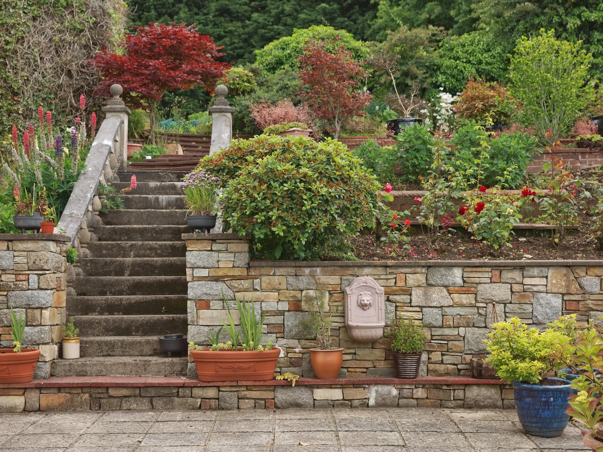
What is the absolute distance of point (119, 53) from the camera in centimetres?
1247

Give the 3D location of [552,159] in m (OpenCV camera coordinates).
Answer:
(3.15, -0.83, 8.20)

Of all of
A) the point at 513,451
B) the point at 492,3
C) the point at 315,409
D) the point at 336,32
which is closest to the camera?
the point at 513,451

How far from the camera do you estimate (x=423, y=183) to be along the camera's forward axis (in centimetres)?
735

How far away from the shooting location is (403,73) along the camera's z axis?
682 inches

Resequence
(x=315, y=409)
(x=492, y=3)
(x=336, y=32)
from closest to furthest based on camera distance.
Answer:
(x=315, y=409), (x=492, y=3), (x=336, y=32)

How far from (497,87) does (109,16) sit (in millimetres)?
7255

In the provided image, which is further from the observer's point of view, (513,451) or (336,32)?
(336,32)

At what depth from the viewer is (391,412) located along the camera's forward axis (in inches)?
219

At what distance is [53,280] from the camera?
594cm

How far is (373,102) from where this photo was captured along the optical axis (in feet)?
51.7

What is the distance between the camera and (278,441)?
185 inches

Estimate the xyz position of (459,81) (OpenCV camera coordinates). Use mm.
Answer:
(4191, -3814, 17357)

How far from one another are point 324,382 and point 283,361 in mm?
476

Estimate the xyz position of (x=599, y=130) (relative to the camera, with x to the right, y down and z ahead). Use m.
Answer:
(4.87, -1.57, 10.72)

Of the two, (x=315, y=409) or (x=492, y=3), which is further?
(x=492, y=3)

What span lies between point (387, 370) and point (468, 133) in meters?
3.69

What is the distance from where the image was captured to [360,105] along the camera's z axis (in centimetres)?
1152

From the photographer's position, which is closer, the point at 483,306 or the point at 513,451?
the point at 513,451

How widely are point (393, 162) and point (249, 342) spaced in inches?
140

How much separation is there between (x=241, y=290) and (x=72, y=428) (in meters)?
1.81

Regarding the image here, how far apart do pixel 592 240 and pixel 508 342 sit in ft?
8.68

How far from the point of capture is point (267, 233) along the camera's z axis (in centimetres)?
592
